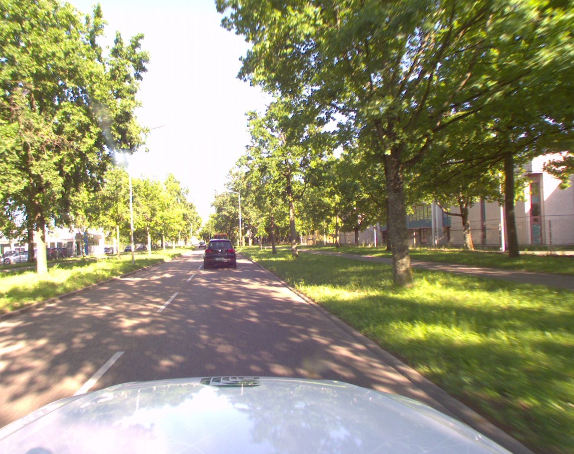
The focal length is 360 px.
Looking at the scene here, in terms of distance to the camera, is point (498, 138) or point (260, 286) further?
point (498, 138)

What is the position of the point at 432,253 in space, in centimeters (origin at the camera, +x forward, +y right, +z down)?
(2385, 845, 160)

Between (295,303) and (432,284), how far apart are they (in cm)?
390

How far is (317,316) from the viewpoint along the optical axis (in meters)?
7.30

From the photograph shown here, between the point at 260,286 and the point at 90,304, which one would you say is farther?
the point at 260,286

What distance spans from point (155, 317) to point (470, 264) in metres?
13.4

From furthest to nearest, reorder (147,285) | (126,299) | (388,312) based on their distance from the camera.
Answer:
(147,285) → (126,299) → (388,312)

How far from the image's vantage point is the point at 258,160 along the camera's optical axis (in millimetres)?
22196

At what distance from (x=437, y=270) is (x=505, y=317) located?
7021mm

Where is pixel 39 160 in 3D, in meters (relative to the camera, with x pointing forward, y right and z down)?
(11.97, -9.05, -2.44)

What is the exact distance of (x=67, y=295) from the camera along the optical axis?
10350 mm

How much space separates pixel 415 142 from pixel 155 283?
32.2 ft

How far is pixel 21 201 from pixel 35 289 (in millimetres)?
6252

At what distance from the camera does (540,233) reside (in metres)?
35.3

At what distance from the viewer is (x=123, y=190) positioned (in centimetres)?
2683

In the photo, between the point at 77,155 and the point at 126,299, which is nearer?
the point at 126,299

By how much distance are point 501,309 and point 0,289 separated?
13853 mm

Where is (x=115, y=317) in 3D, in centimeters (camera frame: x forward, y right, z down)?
(698, -359, 185)

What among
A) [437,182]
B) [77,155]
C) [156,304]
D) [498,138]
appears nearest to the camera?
[156,304]

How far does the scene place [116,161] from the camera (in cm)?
1724

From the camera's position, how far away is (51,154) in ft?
40.8

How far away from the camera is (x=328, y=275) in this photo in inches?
533

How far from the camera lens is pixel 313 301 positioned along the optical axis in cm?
883
